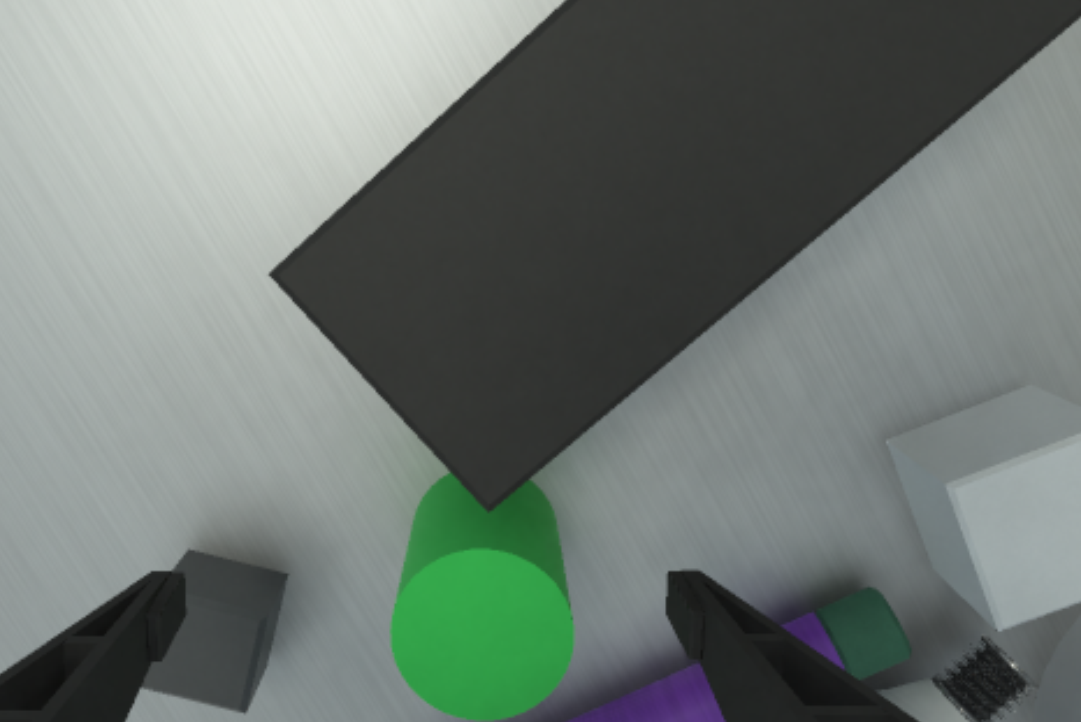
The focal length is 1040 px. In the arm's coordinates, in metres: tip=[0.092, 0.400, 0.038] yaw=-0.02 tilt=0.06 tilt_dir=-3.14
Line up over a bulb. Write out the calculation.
Bulb: pixel (963, 697)
Where the gripper would land: (441, 500)
Error right in the image ≈ 0.102 m
Error up in the image ≈ -0.032 m
Image right, in the arm's axes = (cos(yaw), sin(yaw)) = (cos(-0.02), sin(-0.02)) = (1.000, -0.020)
Image up, in the arm's axes = (-sin(yaw), cos(yaw)) = (0.020, 1.000)
Move = error right * image right + error up * image up = 0.102 * (1.000, -0.020) + (-0.032) * (0.020, 1.000) = (0.101, -0.034) m
Target = tip + move = (0.092, 0.400) + (0.101, -0.034) = (0.193, 0.366) m
Distance to move = sqrt(0.101^2 + (-0.034)^2) = 0.107 m
Lined up to begin with (within 0.02 m)? 0.107 >= 0.02, so no
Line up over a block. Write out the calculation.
Block: pixel (221, 632)
Where the gripper would land: (441, 500)
Error right in the image ≈ -0.042 m
Error up in the image ≈ -0.020 m
Image right, in the arm's axes = (cos(yaw), sin(yaw)) = (cos(-0.02), sin(-0.02)) = (1.000, -0.020)
Image up, in the arm's axes = (-sin(yaw), cos(yaw)) = (0.020, 1.000)
Move = error right * image right + error up * image up = -0.042 * (1.000, -0.020) + (-0.020) * (0.020, 1.000) = (-0.042, -0.019) m
Target = tip + move = (0.092, 0.400) + (-0.042, -0.019) = (0.050, 0.381) m
Distance to move = sqrt((-0.042)^2 + (-0.019)^2) = 0.046 m
Lined up to begin with (within 0.02 m)? 0.046 >= 0.02, so no
